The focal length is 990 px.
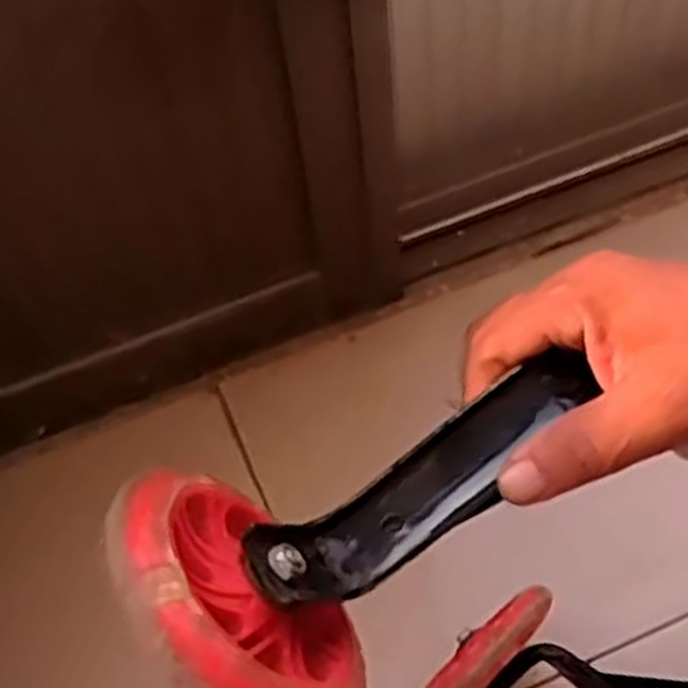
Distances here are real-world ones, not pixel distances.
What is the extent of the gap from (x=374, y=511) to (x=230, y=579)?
65mm

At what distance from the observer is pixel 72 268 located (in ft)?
2.297

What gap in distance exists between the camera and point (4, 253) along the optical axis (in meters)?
0.690

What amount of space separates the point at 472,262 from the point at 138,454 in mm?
318

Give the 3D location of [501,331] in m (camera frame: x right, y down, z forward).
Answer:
(0.055, -0.004, 0.345)

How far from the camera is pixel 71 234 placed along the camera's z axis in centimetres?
68.4

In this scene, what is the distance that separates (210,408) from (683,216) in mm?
444

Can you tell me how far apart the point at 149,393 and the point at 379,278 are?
205 millimetres

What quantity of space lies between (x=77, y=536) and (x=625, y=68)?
65.9cm

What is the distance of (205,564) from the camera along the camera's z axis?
1.052 feet

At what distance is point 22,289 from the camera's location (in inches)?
27.74

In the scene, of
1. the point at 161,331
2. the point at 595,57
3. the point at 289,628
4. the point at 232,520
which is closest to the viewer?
the point at 289,628

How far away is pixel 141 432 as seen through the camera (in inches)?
31.19

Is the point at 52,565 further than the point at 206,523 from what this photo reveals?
Yes

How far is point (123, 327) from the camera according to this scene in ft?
2.415

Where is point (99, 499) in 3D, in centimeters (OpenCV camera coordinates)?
(-19.4, 12.5, 78.5)

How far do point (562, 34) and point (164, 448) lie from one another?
49.3cm

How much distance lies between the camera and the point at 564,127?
0.984m

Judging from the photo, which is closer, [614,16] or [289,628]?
[289,628]

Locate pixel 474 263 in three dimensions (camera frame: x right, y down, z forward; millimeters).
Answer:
(110, -67, 837)

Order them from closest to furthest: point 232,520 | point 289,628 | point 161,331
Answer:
point 289,628
point 232,520
point 161,331

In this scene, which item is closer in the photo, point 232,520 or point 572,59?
point 232,520

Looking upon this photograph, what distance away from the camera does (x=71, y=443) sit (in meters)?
0.787
